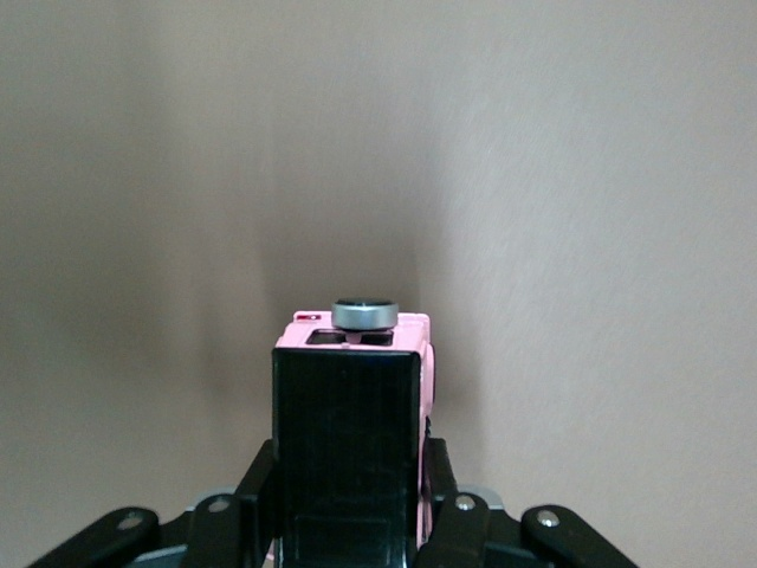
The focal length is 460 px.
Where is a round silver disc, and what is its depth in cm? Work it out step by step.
Position in the image: (361, 314)
Endpoints: (331, 314), (396, 314)
Apparent span = 396 - 331 = 65 px
Actual span ~ 1.9 cm
Distance from the camera = focal length * actual span / apparent span = 460 * 1.9 / 65 = 13.4 cm
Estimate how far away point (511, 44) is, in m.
0.18
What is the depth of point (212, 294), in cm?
19.7
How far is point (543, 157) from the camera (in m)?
0.18
